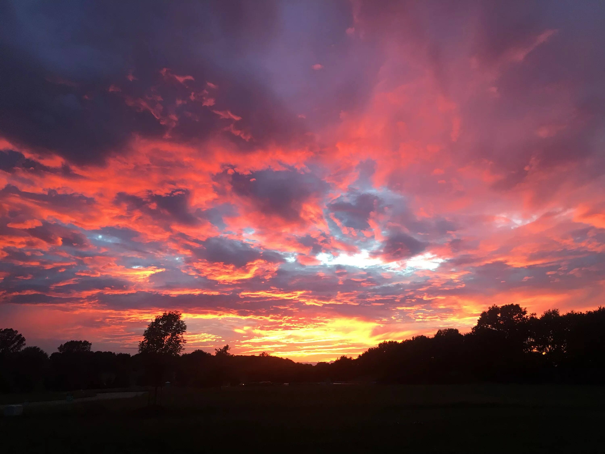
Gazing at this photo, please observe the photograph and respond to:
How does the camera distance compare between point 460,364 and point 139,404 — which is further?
point 460,364

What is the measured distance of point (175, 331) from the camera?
32.6 metres

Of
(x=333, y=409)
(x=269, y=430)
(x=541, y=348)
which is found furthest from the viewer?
(x=541, y=348)

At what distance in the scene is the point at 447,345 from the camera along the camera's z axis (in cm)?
7562

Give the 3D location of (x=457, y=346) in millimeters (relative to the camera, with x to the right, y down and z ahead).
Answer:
(31985, 24808, 74438)

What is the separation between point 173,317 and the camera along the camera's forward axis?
3272 cm

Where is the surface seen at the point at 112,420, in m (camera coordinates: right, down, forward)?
(-13.55, 13.78, 25.62)

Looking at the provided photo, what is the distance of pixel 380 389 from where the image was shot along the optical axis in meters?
54.7

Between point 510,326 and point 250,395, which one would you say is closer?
point 250,395

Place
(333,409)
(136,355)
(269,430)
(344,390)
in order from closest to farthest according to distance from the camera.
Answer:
1. (269,430)
2. (333,409)
3. (136,355)
4. (344,390)

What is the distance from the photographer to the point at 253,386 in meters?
72.5

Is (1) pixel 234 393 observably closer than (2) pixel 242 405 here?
No

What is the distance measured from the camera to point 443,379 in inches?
2781

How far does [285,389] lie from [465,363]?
39017 mm

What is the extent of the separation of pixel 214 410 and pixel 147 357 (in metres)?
7.60

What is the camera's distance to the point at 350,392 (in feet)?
157

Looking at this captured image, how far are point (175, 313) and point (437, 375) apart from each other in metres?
60.1

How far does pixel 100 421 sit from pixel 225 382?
57.3 meters

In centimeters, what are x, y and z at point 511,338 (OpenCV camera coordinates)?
(4319, 2302, 7419)

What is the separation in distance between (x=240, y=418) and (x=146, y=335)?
12.5 metres

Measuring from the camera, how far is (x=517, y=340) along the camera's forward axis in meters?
73.5

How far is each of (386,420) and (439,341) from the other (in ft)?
197

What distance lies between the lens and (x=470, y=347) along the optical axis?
72.7 meters
